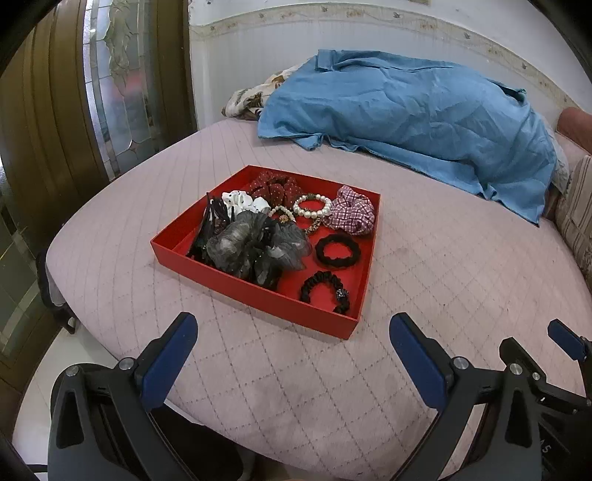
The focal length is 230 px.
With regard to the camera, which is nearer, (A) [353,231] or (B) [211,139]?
(A) [353,231]

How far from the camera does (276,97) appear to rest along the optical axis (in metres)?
0.617

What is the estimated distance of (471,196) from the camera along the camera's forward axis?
0.440 m

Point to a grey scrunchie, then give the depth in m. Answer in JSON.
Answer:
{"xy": [255, 244], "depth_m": 0.229}

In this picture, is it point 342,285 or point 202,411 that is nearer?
point 202,411

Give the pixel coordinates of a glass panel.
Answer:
[111, 93]

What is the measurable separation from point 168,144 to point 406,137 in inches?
41.94

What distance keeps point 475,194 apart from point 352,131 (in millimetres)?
383

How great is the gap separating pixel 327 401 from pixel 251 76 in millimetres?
1214

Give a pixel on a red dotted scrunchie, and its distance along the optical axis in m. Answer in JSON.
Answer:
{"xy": [276, 187], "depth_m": 0.327}

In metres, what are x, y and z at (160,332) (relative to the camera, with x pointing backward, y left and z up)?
(-0.191, 0.136, -0.085)

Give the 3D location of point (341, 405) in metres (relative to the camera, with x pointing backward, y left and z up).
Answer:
(-0.152, -0.039, -0.129)

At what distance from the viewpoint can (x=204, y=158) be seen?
1.679 feet

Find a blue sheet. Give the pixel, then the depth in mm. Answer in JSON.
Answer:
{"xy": [407, 111], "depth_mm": 473}

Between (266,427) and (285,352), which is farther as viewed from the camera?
(285,352)

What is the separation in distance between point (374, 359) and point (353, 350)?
22 mm

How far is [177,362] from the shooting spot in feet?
0.267

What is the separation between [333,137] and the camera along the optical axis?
60.1cm

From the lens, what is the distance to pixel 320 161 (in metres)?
0.502

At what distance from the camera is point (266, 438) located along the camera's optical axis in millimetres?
133

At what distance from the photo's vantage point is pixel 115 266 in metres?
0.247

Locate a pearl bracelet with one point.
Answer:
(313, 206)

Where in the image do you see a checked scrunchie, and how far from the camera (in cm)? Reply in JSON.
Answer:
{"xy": [352, 209], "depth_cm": 29.1}
